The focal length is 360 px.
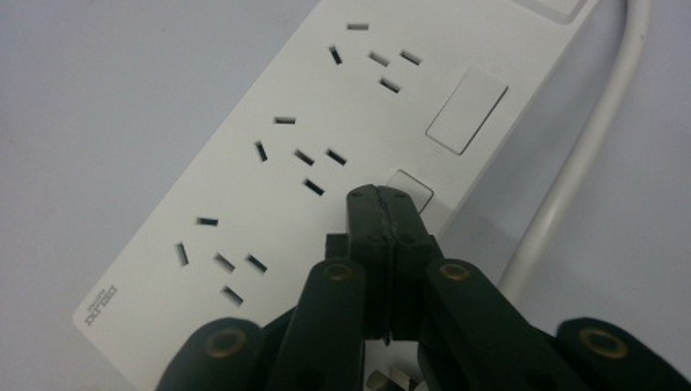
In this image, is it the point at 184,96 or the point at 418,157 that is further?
the point at 184,96

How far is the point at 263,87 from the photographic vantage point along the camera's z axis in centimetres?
13.2

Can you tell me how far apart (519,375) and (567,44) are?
11.6 centimetres

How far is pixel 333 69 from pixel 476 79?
0.050 meters

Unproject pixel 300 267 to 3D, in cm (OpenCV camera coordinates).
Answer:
(-1.4, 2.3, 11.3)

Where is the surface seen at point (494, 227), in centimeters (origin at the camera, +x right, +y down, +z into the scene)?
(5.6, 1.2, 13.2)

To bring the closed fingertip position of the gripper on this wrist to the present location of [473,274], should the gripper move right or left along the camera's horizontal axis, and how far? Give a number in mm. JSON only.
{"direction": "right", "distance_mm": 16}

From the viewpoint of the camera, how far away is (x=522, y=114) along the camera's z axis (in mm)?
116

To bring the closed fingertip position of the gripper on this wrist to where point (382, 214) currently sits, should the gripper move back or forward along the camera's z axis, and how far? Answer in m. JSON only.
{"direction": "back", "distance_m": 0.027}

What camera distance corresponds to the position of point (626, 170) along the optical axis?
0.424 ft

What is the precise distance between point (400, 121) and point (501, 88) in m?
0.035

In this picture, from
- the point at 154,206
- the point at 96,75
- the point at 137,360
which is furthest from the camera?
the point at 96,75

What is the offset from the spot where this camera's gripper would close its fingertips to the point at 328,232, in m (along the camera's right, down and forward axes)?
(-0.014, 0.005, 0.002)

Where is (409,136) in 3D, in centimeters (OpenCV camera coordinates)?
(2.2, -2.0, 11.8)

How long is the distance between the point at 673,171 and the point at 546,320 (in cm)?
7.1

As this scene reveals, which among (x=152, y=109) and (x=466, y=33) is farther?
(x=152, y=109)

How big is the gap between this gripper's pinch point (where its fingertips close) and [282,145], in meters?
0.041

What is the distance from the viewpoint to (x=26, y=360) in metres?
0.146

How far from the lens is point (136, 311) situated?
118 millimetres

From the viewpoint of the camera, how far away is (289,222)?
117 mm

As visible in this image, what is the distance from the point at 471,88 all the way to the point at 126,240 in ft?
0.498

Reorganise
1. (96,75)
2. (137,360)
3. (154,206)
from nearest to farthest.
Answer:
1. (137,360)
2. (154,206)
3. (96,75)

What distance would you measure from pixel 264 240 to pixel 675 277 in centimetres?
13.9

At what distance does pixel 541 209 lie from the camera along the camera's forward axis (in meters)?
0.105

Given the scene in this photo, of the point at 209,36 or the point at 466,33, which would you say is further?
the point at 209,36

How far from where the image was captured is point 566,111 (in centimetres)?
13.8

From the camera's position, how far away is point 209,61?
0.551ft
